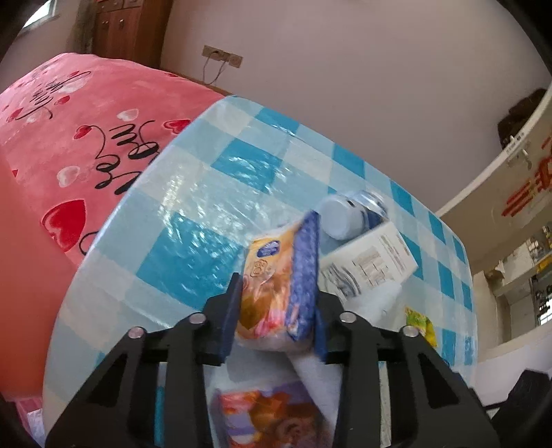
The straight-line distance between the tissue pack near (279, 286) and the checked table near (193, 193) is 10.0 cm.
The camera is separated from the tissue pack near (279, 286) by 9.6 cm.
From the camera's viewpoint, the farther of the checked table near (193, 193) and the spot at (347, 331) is the checked table near (193, 193).
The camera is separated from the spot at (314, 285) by 9.2 cm.
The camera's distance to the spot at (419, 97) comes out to 78.9 cm.
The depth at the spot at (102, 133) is 27.1 cm.
